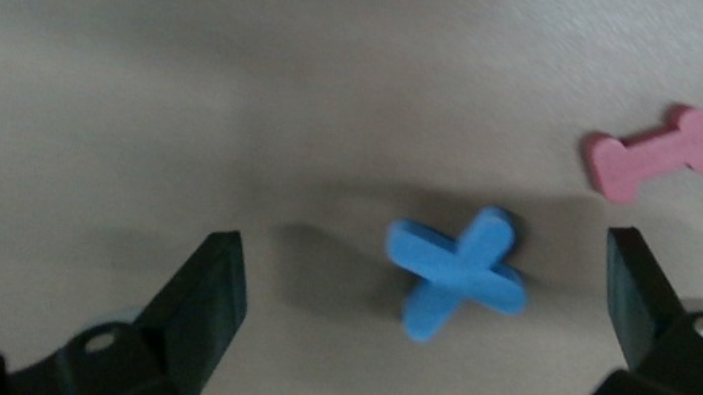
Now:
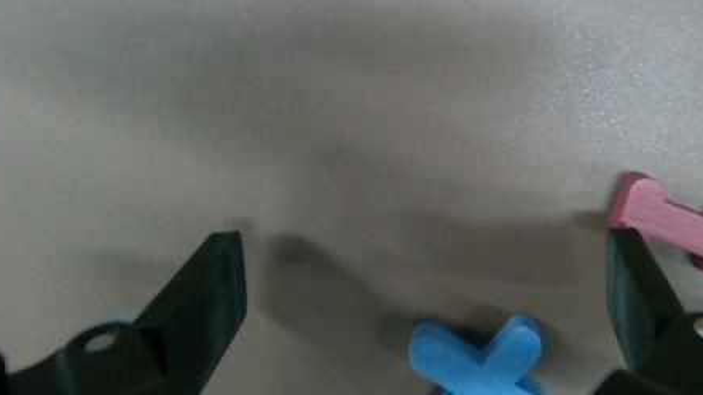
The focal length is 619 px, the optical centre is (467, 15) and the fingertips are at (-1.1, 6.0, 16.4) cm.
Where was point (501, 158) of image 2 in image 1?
[469, 63]
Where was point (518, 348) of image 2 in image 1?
[491, 235]
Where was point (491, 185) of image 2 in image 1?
[462, 91]
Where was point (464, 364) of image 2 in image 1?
[440, 254]
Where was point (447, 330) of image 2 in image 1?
[423, 226]
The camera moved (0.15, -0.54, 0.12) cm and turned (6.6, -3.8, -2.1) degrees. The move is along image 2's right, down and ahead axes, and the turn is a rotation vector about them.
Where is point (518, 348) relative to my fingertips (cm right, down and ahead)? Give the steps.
Same point in image 1: (491, 235)
Lens distortion: small
Without the rotation = (491, 235) rotated by (-6.6, 3.8, 2.1) degrees = (525, 322)
Parallax in y = 322 - 348 = -26 px
Pixels from centre = 322 - 15 = 307 px
Depth = (focal length * move down - pixels from centre * move ahead) / parallax = (619 * (-0.54) - 307 * 0.12) / (-26) = (-334.26 - 36.84) / (-26) = -371.1 / (-26) = 14.3 cm
Right of the camera = (x - centre x) * depth / focal length = (518 - 467) * 14.3 / 619 = 1.2 cm
Down from the camera = (y - centre y) * depth / focal length = (348 - 15) * 14.3 / 619 = 7.7 cm
Offset = (right, down, depth) - fingertips = (1.2, 7.7, 14.3) - (-1.1, 6.0, 16.4) = (2.3, 1.7, -2.1) cm
If I closed now, would that point be between the fingertips? maybe
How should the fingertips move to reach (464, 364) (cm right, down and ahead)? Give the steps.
Same point in image 1: (440, 254)
Lens distortion: small
Without the rotation = (440, 254) rotated by (-6.6, 3.8, 2.1) degrees = (470, 339)
Parallax in y = 339 - 364 = -25 px
Pixels from centre = 339 - 15 = 324 px
Depth = (focal length * move down - pixels from centre * move ahead) / parallax = (619 * (-0.54) - 324 * 0.12) / (-25) = (-334.26 - 38.88) / (-25) = -373.14 / (-25) = 14.9 cm
Right of the camera = (x - centre x) * depth / focal length = (464 - 467) * 14.9 / 619 = -0.1 cm
Down from the camera = (y - centre y) * depth / focal length = (364 - 15) * 14.9 / 619 = 8.4 cm
Offset = (right, down, depth) - fingertips = (-0.1, 8.4, 14.9) - (-1.1, 6.0, 16.4) = (1.0, 2.4, -1.5) cm
If I closed now, would that point be between the fingertips? no
